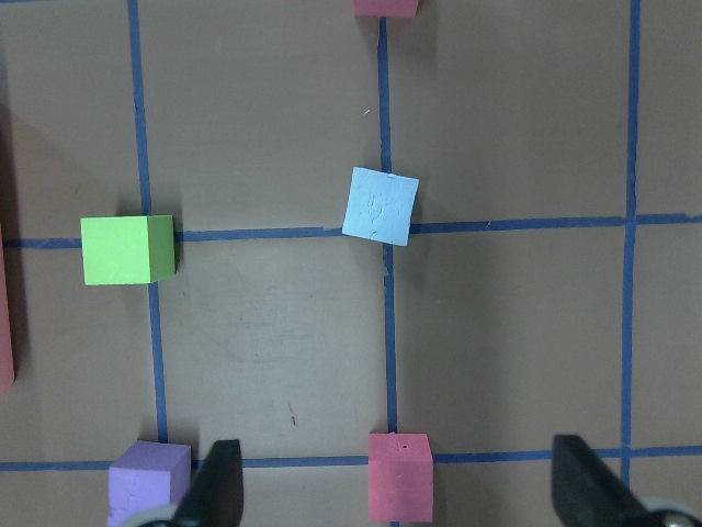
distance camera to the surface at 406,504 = 48.2 centimetres
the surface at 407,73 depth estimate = 50.5 centimetres
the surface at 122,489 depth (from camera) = 48.6 centimetres
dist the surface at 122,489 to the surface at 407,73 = 49.1 centimetres
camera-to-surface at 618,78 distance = 50.1 centimetres
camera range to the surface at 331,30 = 50.4 centimetres
